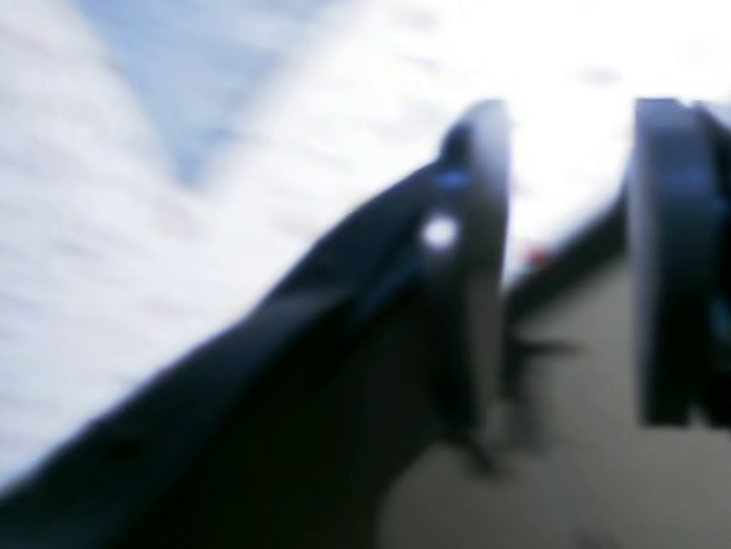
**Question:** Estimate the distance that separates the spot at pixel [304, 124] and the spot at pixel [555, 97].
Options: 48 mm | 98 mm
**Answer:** 98 mm

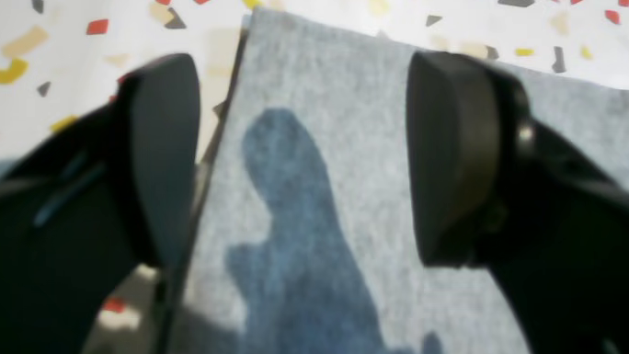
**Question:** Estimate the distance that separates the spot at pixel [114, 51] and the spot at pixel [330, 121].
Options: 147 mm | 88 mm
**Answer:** 88 mm

